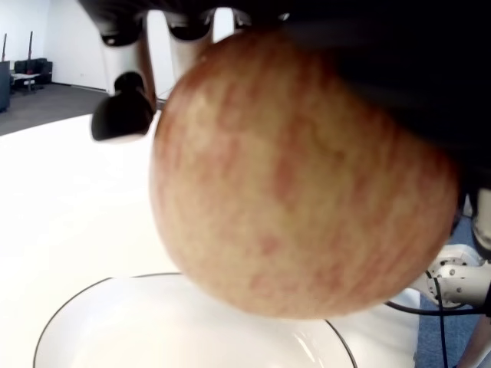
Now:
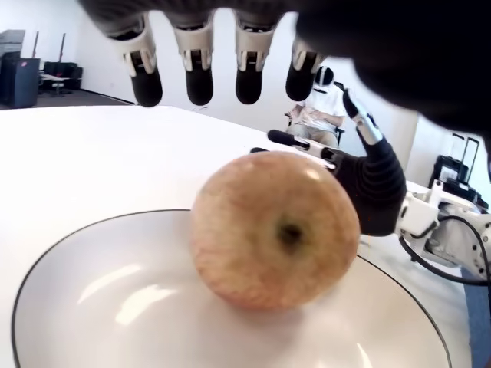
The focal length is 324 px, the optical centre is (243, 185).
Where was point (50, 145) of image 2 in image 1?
[20, 188]
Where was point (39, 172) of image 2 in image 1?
[14, 227]
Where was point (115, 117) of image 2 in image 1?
[80, 135]
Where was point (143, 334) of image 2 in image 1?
out of view
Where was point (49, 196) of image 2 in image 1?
[27, 258]
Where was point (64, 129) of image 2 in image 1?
[32, 162]
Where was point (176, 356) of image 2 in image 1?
out of view
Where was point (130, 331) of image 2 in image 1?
out of view
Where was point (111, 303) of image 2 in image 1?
out of view
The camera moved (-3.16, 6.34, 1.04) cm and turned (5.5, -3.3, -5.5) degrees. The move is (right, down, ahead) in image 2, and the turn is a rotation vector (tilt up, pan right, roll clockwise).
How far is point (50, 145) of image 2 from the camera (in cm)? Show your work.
Same point in image 1: (20, 188)
Lens distortion: too large to triangulate
Depth ≈ 36.0 cm
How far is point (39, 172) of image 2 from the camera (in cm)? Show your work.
Same point in image 1: (14, 227)
Lens distortion: too large to triangulate
Depth ≈ 27.5 cm
